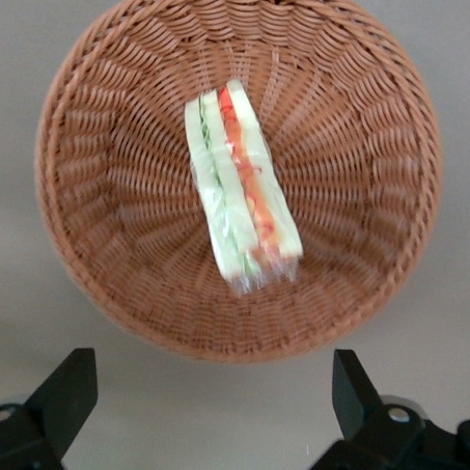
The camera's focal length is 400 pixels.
Quick one: in the hand's frame, is the sandwich at (243,186) up or down from the tool line, and how far, in cm?
6.2cm up
The gripper needs to line up with the sandwich at (243,186); what side-to-side move does that take, in cm?
1.0cm to the right
How far forward must the end effector still travel before its fingertips come level with the sandwich at (243,186), in cm?
9.4cm
